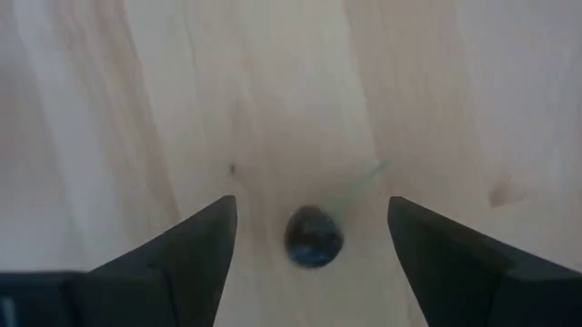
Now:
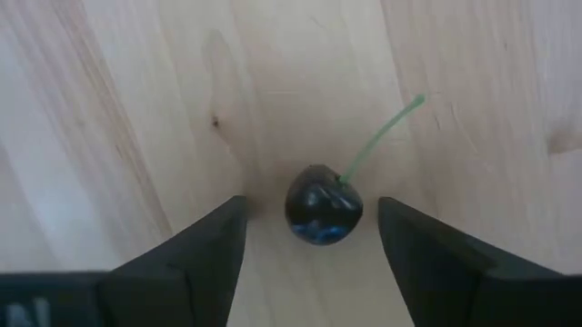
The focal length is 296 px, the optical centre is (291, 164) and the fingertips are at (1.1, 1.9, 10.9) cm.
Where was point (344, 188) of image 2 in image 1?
[330, 225]
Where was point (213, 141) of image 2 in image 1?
[229, 183]
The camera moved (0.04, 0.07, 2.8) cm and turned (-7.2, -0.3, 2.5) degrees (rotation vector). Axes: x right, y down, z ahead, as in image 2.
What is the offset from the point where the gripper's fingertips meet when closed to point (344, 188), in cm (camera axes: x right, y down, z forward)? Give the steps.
In image 1: (330, 225)
Lens distortion: small
Without the rotation = (330, 225) rotated by (7.2, 0.3, -2.5) degrees = (333, 185)
Shift in x = 333 - 344 = -11 px
Pixels from centre = 333 - 291 = 42 px
Depth = (focal length * move right - pixels from centre * move ahead) / shift = (296 * 0.04 - 42 * 2.8) / (-11) = (11.84 - 117.6) / (-11) = -105.76 / (-11) = 9.6 cm
Right of the camera = (x - centre x) * depth / focal length = (344 - 291) * 9.6 / 296 = 1.7 cm
Down from the camera = (y - centre y) * depth / focal length = (188 - 164) * 9.6 / 296 = 0.8 cm
From the fingertips = (right, down, depth) - fingertips = (1.7, 0.8, 9.6) - (1.1, 1.9, 10.9) = (0.6, -1.1, -1.3) cm
Between the fingers? maybe
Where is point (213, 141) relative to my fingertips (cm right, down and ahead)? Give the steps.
In image 1: (229, 183)
Lens distortion: small
Without the rotation = (229, 183) rotated by (7.2, 0.3, -2.5) degrees = (231, 148)
Shift in x = 231 - 213 = 18 px
Pixels from centre = 231 - 291 = -60 px
Depth = (focal length * move right - pixels from centre * move ahead) / shift = (296 * 0.04 - (-60) * 2.8) / 18 = (11.84 - (-168)) / 18 = 179.84 / 18 = 10.0 cm
Right of the camera = (x - centre x) * depth / focal length = (213 - 291) * 10.0 / 296 = -2.6 cm
Down from the camera = (y - centre y) * depth / focal length = (141 - 164) * 10.0 / 296 = -0.8 cm
From the fingertips = (right, down, depth) - fingertips = (-2.6, -0.8, 10.0) - (1.1, 1.9, 10.9) = (-3.7, -2.7, -0.9) cm
Between the fingers? no
